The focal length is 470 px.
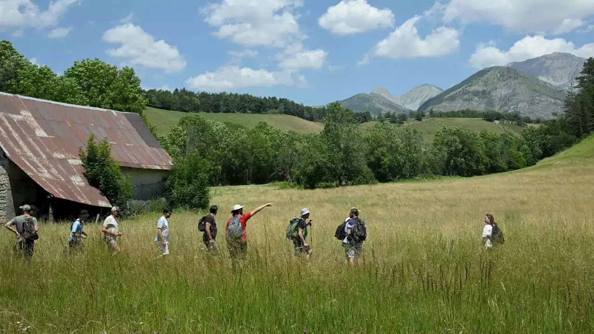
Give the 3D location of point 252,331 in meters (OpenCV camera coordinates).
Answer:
(-0.41, 1.51, 4.30)

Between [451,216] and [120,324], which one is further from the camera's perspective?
[451,216]

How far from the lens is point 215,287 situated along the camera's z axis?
545cm

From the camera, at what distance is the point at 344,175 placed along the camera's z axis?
57156mm

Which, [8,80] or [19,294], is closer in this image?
[19,294]

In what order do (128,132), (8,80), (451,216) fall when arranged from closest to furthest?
(451,216) < (128,132) < (8,80)

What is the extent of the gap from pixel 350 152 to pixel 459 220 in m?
40.3

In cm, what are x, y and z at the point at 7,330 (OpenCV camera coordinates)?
(-272, 153, 441)

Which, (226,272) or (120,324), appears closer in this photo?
(120,324)

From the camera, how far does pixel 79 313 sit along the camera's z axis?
4.78 metres

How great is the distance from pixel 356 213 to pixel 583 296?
15.1 ft

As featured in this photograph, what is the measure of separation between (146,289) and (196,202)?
71.3 feet

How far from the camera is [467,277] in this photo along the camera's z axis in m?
5.69

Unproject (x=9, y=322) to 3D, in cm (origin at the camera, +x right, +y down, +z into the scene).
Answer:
(-275, 148, 449)

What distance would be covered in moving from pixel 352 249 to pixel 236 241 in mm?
2202

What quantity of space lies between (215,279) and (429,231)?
856 centimetres

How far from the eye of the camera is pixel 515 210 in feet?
69.8

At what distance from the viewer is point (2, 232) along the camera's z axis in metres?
14.3

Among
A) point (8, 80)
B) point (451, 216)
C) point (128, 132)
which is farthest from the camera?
point (8, 80)

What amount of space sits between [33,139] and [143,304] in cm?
1909

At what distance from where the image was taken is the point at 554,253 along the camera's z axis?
738cm

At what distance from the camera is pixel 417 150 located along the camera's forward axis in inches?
3113

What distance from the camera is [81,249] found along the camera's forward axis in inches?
309
